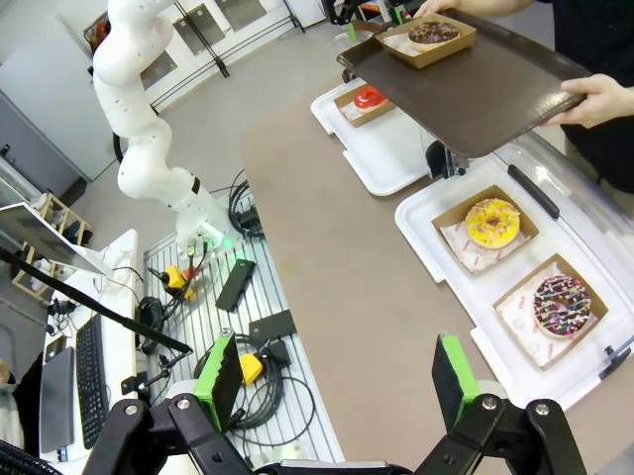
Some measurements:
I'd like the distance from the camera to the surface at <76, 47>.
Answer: The surface at <76, 47> sits about 286.6 cm away.
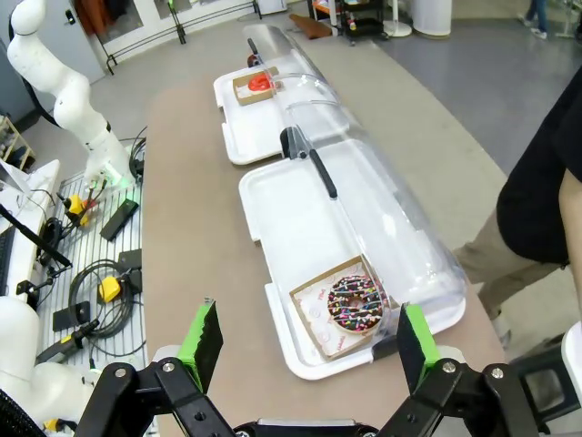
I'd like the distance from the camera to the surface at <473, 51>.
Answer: The surface at <473, 51> sits about 252.2 cm away.
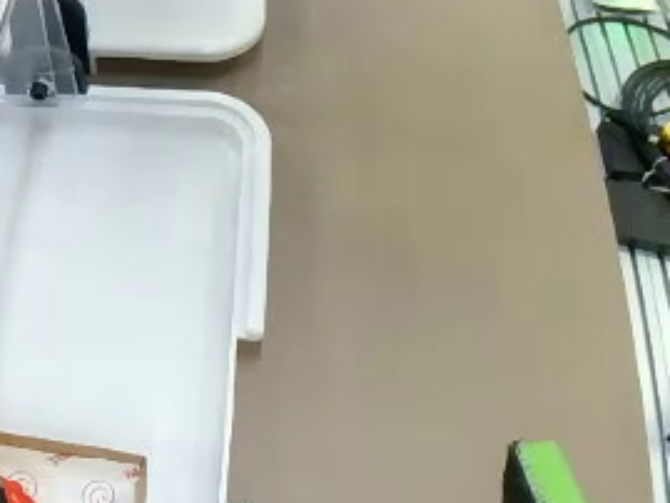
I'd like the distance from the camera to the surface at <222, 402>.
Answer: The surface at <222, 402> sits about 50.5 cm away.
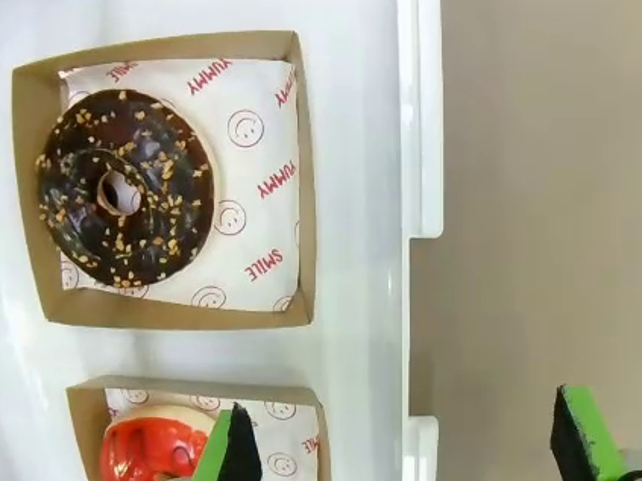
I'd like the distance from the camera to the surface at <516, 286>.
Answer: The surface at <516, 286> sits about 27.9 cm away.
